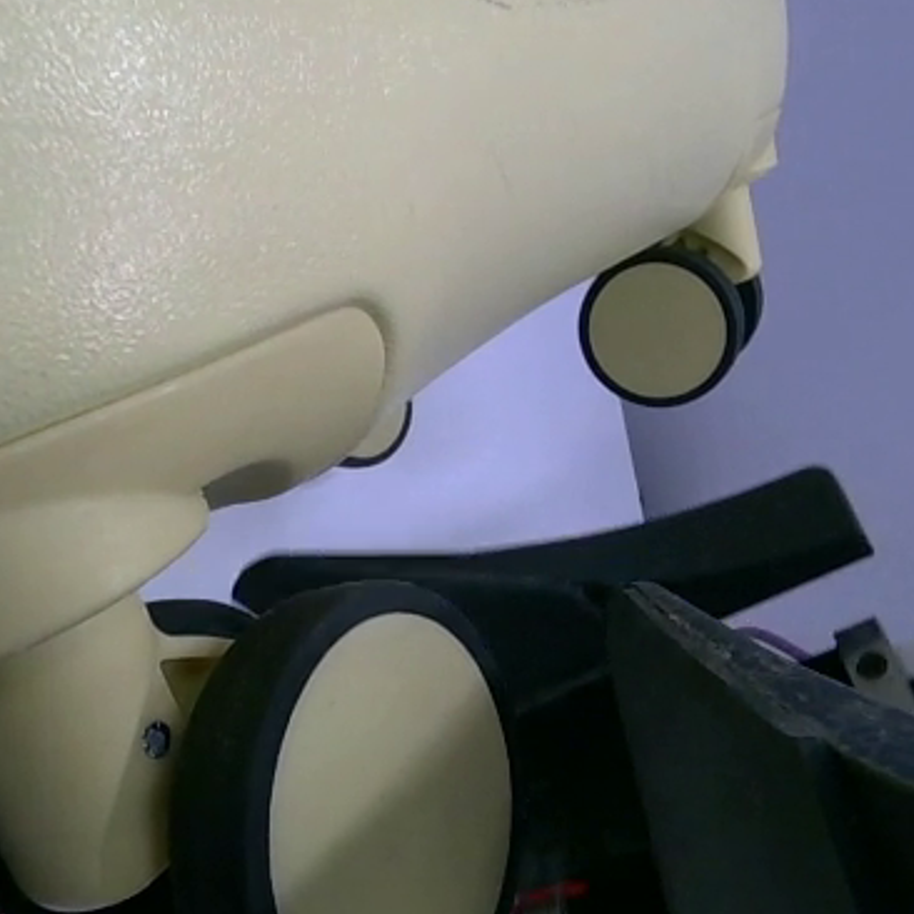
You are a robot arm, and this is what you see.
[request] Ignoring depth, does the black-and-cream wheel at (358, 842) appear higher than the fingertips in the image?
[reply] no
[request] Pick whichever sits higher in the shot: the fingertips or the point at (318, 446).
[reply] the point at (318, 446)
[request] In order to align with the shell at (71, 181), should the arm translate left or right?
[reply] left
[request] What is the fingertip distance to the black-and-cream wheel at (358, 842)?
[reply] 4.6 cm
